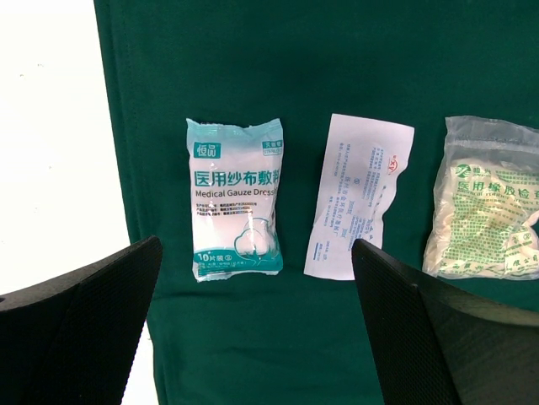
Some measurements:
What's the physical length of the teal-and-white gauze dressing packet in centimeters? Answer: 9.7 cm
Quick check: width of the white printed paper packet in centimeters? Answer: 5.0 cm
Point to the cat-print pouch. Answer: Not in view
